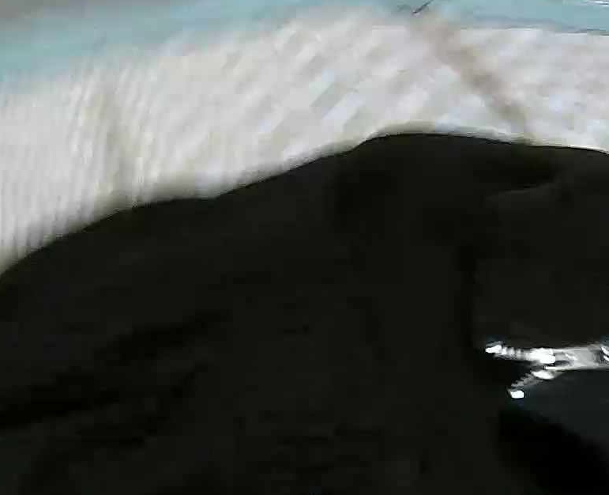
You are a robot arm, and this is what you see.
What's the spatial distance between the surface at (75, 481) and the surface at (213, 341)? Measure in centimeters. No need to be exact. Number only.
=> 6
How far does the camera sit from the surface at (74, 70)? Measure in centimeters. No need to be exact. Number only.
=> 33
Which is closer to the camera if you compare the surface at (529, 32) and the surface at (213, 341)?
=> surface at (213, 341)
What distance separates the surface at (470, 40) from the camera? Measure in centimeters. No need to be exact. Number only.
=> 36
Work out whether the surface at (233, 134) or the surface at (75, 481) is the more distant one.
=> surface at (233, 134)
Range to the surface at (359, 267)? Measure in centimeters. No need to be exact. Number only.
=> 18
